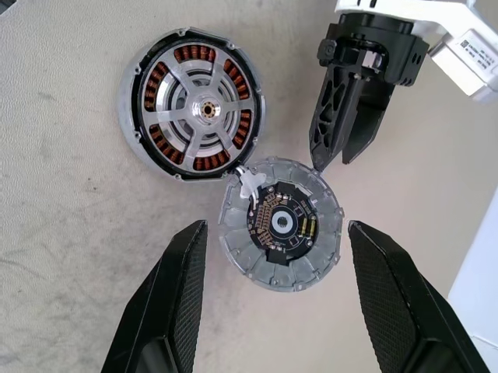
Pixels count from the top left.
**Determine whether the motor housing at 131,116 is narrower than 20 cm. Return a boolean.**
true

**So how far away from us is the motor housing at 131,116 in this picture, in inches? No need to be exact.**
about 7 in

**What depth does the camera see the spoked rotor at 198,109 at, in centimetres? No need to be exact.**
about 19 cm

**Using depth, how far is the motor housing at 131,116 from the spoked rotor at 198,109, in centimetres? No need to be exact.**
about 4 cm

